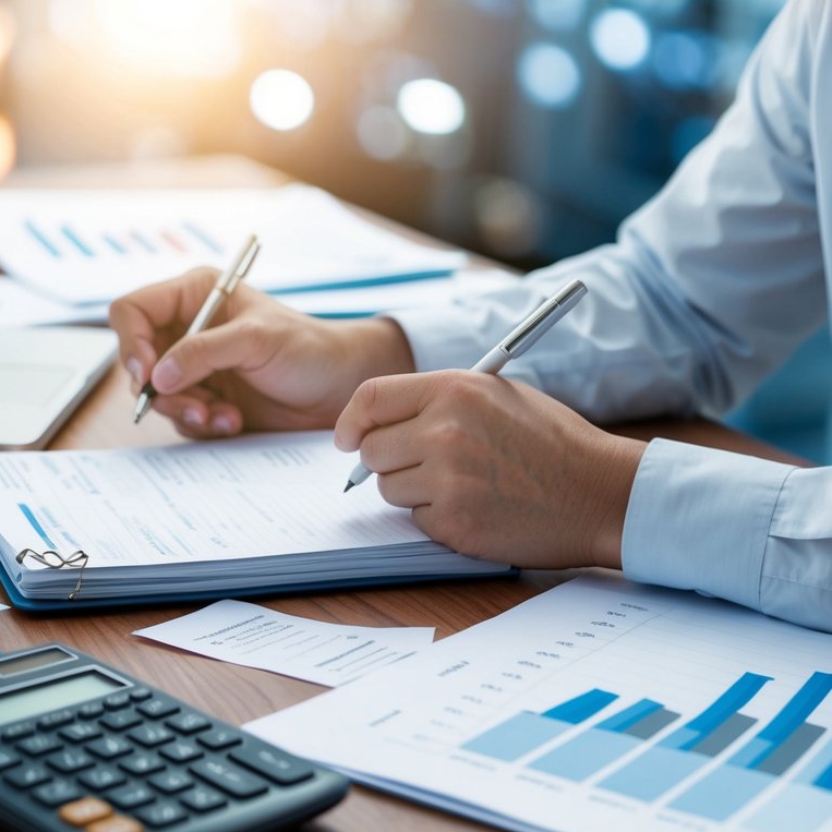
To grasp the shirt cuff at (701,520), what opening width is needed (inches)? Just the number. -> 3.0
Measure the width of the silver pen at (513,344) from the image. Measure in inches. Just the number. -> 0.4
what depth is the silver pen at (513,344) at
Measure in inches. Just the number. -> 33.4
